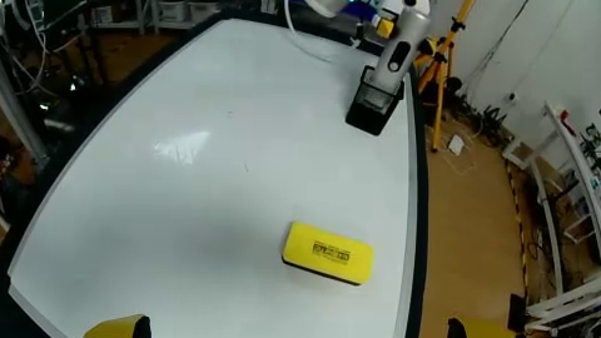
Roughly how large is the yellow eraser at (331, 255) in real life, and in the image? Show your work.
Physical size ≈ 10.6 cm
Endpoints: (287, 241), (370, 268)
Size in pixels = √((370 − 287)² + (268 − 241)²) = 87 px
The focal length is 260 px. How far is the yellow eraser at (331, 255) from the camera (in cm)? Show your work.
Depth = focal length × physical size / size in pixels = 260 × 10.6 / 87 = 31.7 cm
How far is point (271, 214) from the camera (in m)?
0.351
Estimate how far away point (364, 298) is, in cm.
31.5
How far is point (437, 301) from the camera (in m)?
1.160
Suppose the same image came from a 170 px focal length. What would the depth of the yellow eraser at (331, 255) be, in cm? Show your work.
Depth = focal length × physical size / size in pixels = 170 × 10.6 / 87 = 20.7 cm
